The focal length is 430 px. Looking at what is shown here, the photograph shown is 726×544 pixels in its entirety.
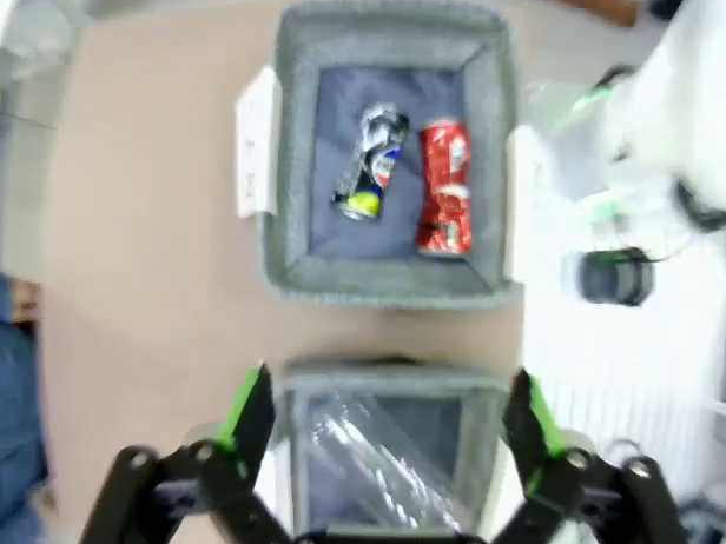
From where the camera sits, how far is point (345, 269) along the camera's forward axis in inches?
16.79

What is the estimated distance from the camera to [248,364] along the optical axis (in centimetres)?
44.4

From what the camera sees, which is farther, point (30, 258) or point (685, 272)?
point (30, 258)

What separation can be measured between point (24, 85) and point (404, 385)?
83.95 inches

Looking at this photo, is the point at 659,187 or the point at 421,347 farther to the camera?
the point at 659,187

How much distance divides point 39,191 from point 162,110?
1.395m

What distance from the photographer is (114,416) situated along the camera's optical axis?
44.3 centimetres

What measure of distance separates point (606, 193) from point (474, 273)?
242 mm

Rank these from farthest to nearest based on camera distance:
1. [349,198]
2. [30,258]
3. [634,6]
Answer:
[30,258]
[634,6]
[349,198]

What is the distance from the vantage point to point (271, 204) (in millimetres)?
359

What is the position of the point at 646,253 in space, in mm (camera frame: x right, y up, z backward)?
(377, 26, -483)

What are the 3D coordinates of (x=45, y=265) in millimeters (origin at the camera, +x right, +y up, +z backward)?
(-413, 10, -449)

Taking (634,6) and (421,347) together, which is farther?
(634,6)

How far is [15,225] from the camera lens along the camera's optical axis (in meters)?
1.354

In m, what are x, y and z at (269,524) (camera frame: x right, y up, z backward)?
(-0.018, -0.050, -0.073)

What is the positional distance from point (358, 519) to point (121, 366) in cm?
32.9

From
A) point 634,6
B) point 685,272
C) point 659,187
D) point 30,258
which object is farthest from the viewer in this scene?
point 30,258

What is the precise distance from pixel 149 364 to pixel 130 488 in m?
0.420

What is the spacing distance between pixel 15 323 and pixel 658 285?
1024 millimetres

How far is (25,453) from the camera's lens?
45.8 cm

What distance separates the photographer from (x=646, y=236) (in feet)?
1.729

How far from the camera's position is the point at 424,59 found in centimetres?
42.4

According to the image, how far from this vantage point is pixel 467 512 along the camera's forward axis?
41.2cm
